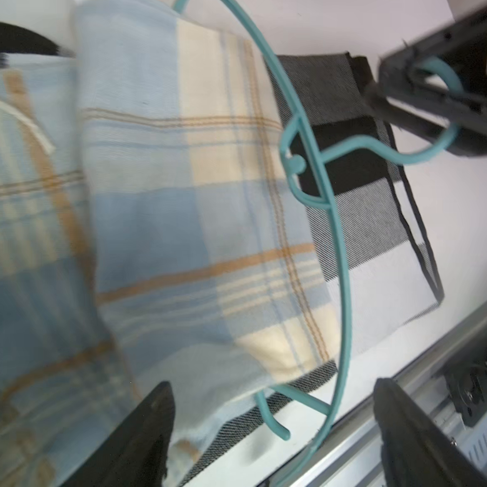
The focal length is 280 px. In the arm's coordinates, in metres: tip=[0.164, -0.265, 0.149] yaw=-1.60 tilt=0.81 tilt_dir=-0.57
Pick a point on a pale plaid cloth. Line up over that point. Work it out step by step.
Pale plaid cloth: pixel (28, 371)
Where the gripper would land: (210, 348)
Gap right in the picture ≈ -0.093 m
Gap up in the picture ≈ -0.008 m
Picture right, in the arm's axes = (cos(yaw), sin(yaw)) = (cos(-1.60), sin(-1.60)) = (-0.029, -1.000)
Picture up, in the arm's axes = (-sin(yaw), cos(yaw)) = (1.000, -0.029)
Move = gap right · picture right + gap up · picture up = -0.093 · (-0.029, -1.000) + (-0.008) · (1.000, -0.029) = (-0.005, 0.093) m
Target = tip + move = (0.164, -0.265) + (-0.005, 0.093) = (0.159, -0.172) m
Length of the move = √((-0.005)² + 0.093²) = 0.093 m
Lined up before the move (within 0.02 m)? 0.093 ≥ 0.02, so no
